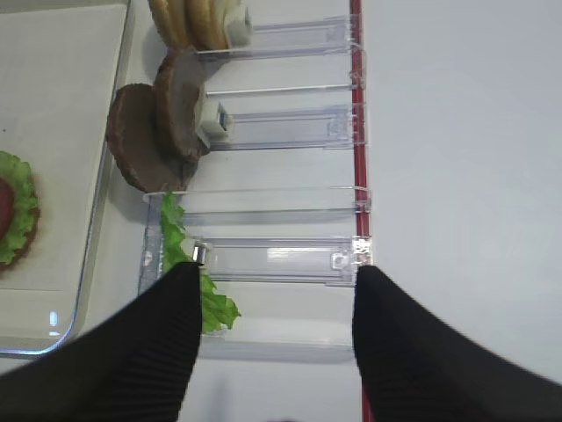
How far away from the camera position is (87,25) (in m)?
0.449

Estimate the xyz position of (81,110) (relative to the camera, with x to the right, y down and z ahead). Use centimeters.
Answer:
(-19.5, -8.4, 41.7)

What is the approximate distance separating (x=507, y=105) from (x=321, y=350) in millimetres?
246

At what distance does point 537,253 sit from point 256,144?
0.235 m

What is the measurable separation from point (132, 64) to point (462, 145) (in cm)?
31.7

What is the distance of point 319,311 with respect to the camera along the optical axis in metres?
0.327

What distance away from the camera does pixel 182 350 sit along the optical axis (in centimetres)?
10.1

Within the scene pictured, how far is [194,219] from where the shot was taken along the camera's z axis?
366 mm

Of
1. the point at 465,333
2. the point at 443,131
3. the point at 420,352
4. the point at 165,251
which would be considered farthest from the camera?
the point at 443,131

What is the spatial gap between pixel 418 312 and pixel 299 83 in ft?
1.074

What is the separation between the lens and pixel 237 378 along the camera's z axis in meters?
0.321

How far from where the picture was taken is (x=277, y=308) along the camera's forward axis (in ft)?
1.089

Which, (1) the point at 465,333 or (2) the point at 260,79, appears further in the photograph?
(2) the point at 260,79

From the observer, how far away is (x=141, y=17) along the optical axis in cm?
44.2

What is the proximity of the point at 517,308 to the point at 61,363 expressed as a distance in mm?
315

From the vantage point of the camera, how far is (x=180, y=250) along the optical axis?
25.9cm

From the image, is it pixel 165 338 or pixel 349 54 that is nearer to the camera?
pixel 165 338

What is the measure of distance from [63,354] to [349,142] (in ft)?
1.040

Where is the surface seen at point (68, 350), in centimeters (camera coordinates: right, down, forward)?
(-3.6, 2.6, 7.3)

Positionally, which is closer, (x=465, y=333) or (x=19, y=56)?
(x=465, y=333)

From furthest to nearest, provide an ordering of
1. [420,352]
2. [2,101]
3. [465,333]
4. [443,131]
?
[2,101], [443,131], [465,333], [420,352]

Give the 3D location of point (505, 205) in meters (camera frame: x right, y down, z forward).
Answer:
(0.169, 0.006, 0.329)

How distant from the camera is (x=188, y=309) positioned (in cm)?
10.5
